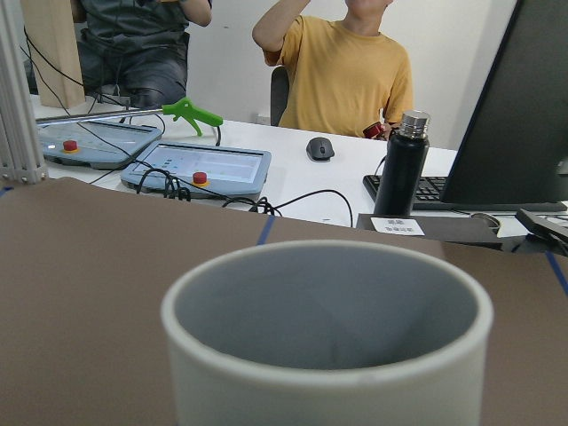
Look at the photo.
Question: Depth estimate for pixel (518,237), please.
[a] 37.1 centimeters
[b] 76.4 centimeters
Answer: b

Question: What's the as-the-crow-flies distance from pixel (419,155) to pixel (398,181)?
[a] 3.4 centimeters
[b] 1.1 centimeters
[c] 2.0 centimeters
[d] 6.0 centimeters
Answer: d

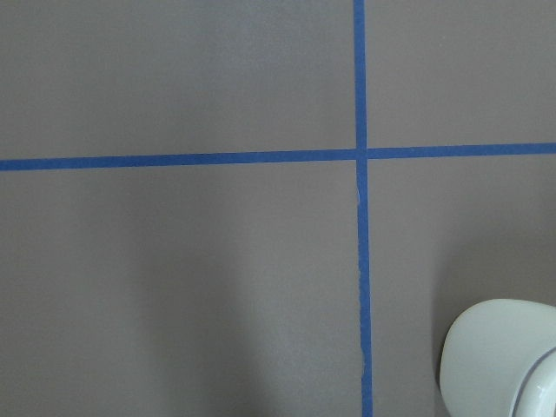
Question: Depth estimate for pixel (34,372), please.
[a] 4.4 centimeters
[b] 18.2 centimeters
[c] 37.2 centimeters
[d] 8.9 centimeters
Answer: c

Question: What's the as-the-crow-flies distance from pixel (69,155) to pixel (34,372)?
[a] 101.8 centimeters
[b] 59.6 centimeters
[c] 34.8 centimeters
[d] 20.4 centimeters
Answer: d

